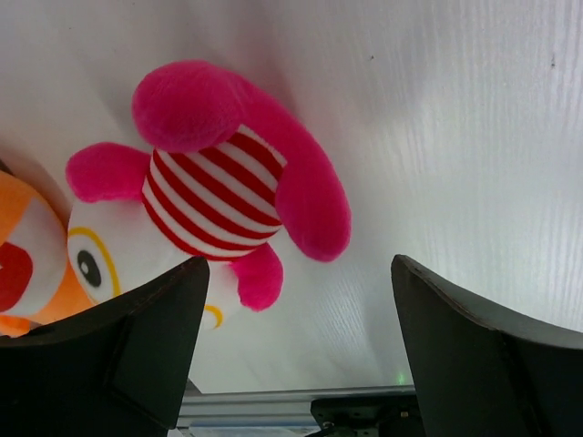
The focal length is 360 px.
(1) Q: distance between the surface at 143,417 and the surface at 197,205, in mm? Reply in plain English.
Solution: Taking depth into account, the surface at 143,417 and the surface at 197,205 are 100 millimetres apart.
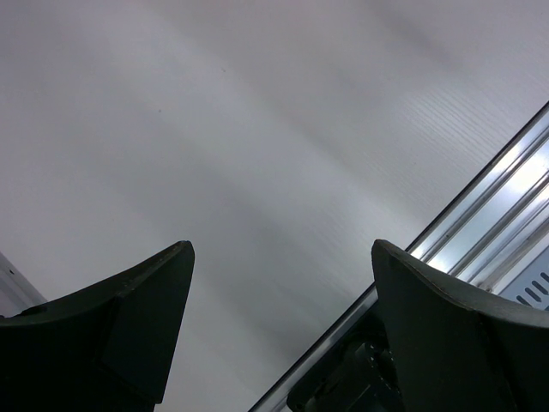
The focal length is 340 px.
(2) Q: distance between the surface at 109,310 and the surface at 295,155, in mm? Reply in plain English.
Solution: Taking depth into account, the surface at 109,310 and the surface at 295,155 are 293 millimetres apart.
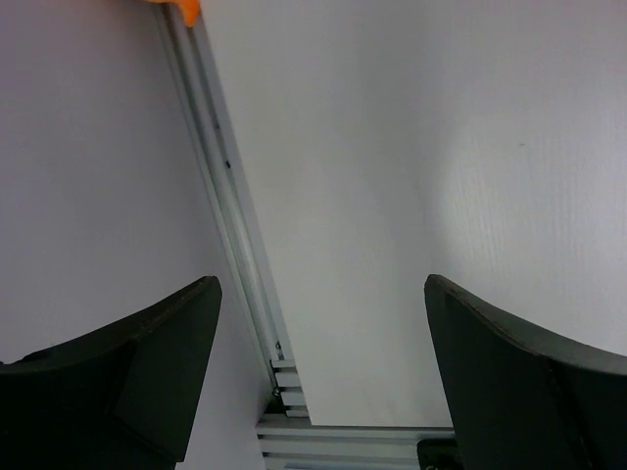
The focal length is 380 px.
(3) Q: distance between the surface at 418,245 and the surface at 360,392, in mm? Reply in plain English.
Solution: Taking depth into account, the surface at 418,245 and the surface at 360,392 are 197 millimetres apart.
